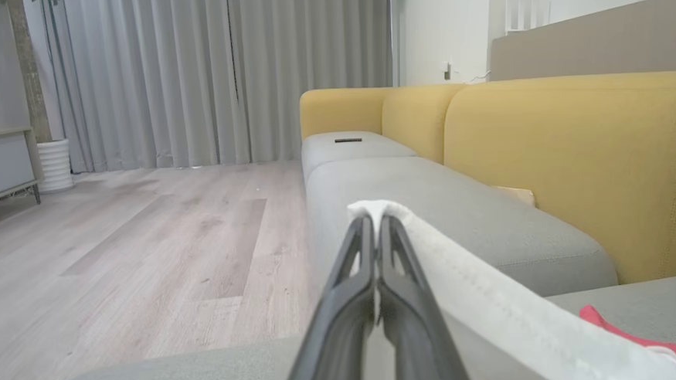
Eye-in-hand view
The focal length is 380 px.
Euclidean distance the yellow backrest seen at x=614, y=162 to the spot at x=198, y=214	2.03 m
the spot at x=146, y=133–the spot at x=171, y=166 distance	0.37 m
farthest of the spot at x=185, y=183 and the spot at x=146, y=133	the spot at x=146, y=133
distance from camera to the spot at x=314, y=88	3.74 m
the yellow backrest seen at x=614, y=162 z distance from camera	0.74 m
extra camera distance the spot at x=171, y=166 compared to the spot at x=254, y=358	3.35 m
d(the spot at x=185, y=183, the spot at x=314, y=88)	1.51 m
